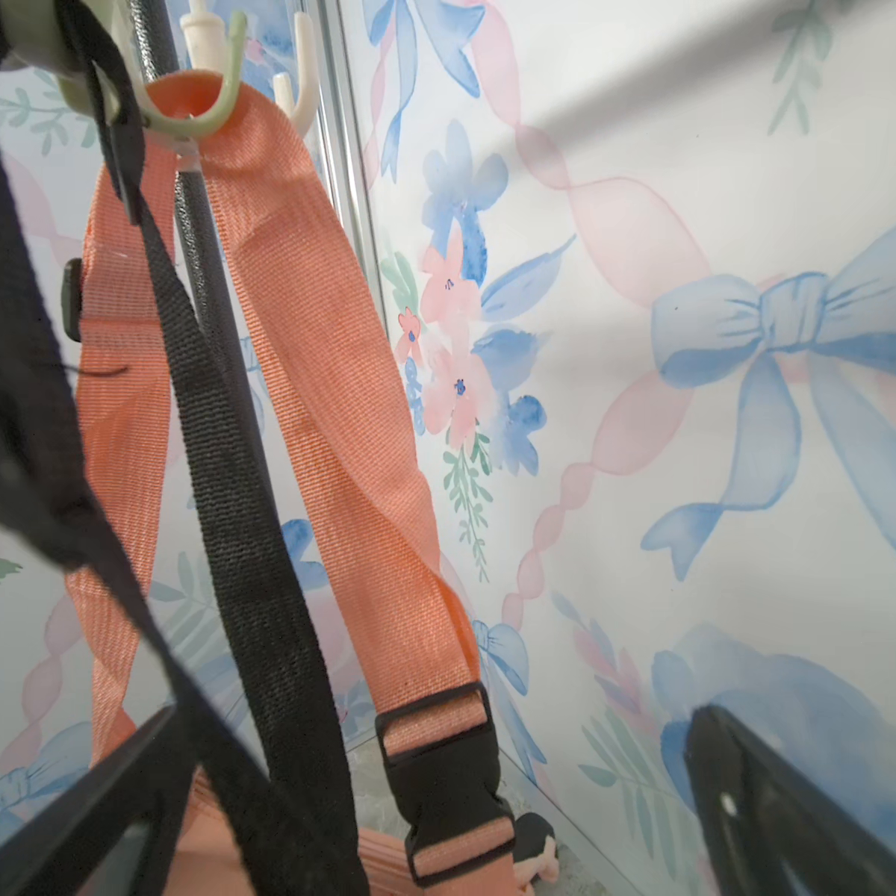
<question>The gripper tips — how far from the orange strap near column 315, row 328?
(A) 6.0 centimetres (B) 12.8 centimetres (C) 2.9 centimetres</question>
<answer>(B) 12.8 centimetres</answer>
